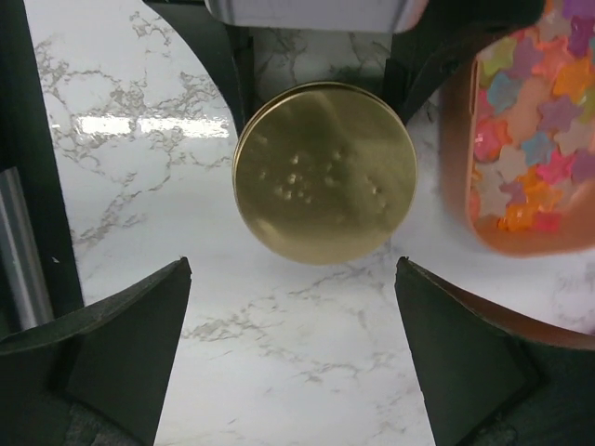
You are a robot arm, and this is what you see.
For a two-finger grasp, how wide is the lid @ (323, 172)?
Answer:
About 80 millimetres across.
Depth estimate for the lid @ (323, 172), please.
Answer:
Somewhere near 158 millimetres.
